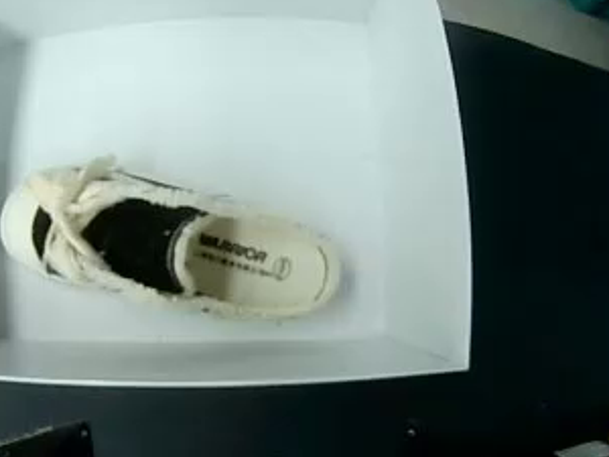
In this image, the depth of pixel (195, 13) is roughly 0.35 m.
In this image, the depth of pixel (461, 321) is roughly 0.22 m.
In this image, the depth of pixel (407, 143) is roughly 0.30 m.
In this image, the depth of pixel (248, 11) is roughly 0.35 m.
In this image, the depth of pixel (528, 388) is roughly 0.37 m.
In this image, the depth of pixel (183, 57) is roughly 0.35 m.
